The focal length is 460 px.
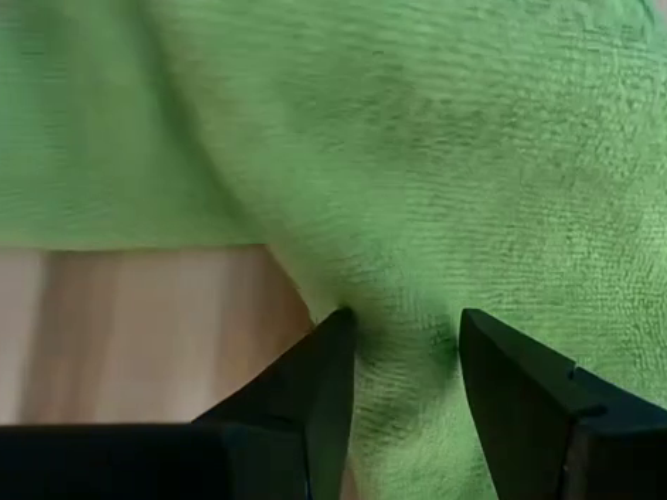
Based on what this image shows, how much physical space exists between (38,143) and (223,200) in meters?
0.042

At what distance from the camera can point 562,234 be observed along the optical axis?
0.119 metres

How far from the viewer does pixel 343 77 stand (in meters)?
0.112

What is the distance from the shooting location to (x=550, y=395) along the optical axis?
0.063m

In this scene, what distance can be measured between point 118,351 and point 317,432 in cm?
7.5

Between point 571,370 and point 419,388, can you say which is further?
point 419,388

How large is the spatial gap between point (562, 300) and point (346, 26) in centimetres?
9.0

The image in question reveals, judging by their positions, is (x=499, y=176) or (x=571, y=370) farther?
(x=499, y=176)

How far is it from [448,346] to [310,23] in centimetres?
8.5

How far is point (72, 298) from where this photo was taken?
11.9cm

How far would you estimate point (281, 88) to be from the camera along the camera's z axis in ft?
0.364

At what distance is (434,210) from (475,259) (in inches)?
0.66

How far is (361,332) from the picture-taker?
0.359 ft

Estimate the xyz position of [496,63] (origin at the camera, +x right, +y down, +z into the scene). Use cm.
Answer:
(4.2, -4.8, 11.5)

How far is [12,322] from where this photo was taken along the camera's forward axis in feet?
0.385

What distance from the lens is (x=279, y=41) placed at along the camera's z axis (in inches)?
4.34

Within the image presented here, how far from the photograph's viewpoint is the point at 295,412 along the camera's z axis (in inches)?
2.39

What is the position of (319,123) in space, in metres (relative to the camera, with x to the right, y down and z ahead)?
(-0.003, -0.031, 0.113)

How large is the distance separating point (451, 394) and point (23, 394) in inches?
4.13

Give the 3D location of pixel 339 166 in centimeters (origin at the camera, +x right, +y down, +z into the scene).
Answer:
(0.2, -2.1, 11.4)

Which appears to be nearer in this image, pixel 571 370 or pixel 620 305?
pixel 571 370
